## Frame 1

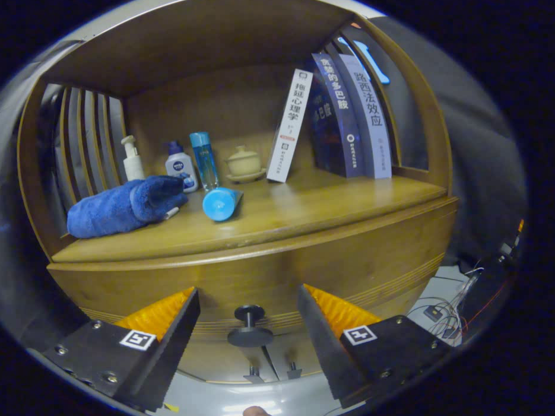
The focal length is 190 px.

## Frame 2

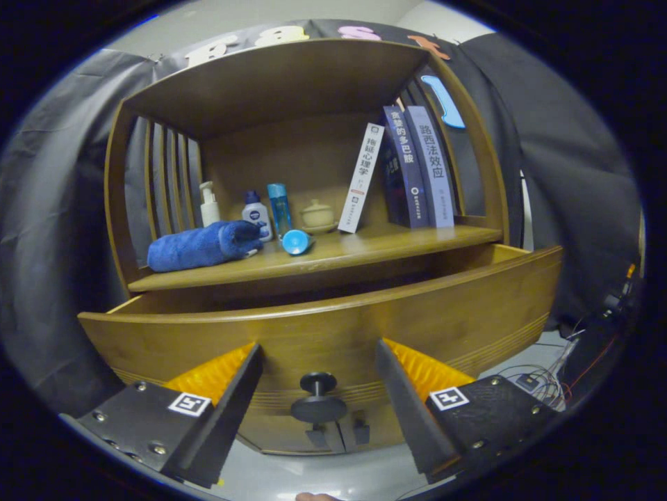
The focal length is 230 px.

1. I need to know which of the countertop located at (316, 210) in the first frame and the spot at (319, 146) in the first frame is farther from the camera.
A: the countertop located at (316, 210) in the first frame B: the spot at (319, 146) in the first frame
B
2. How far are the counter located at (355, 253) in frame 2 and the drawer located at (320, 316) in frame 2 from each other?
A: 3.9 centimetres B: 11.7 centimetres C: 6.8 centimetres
B
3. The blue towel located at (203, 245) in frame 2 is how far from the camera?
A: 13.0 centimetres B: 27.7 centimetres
B
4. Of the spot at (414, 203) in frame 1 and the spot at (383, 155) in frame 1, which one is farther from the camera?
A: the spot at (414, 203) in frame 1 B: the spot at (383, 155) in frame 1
B
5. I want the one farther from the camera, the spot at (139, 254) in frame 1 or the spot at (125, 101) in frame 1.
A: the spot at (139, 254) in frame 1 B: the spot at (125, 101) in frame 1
B
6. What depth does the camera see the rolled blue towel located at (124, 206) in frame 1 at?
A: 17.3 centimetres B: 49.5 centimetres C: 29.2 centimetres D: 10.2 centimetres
A
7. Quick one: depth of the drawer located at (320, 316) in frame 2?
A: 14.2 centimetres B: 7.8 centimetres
A
